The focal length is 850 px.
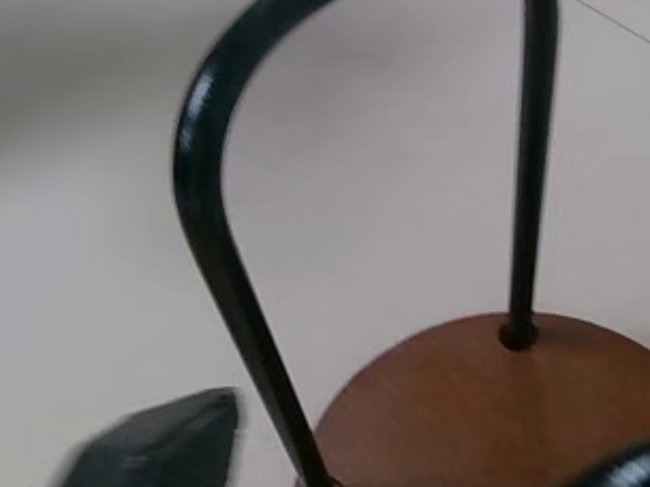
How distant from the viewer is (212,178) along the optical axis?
0.332ft

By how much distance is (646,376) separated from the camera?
20.0 cm

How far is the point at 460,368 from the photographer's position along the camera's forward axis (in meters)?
0.210

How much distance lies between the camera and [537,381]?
0.204m

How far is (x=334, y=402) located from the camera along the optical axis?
0.689 feet

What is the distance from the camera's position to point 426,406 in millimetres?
204

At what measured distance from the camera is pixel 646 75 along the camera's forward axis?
0.287 meters

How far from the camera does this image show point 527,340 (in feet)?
0.684
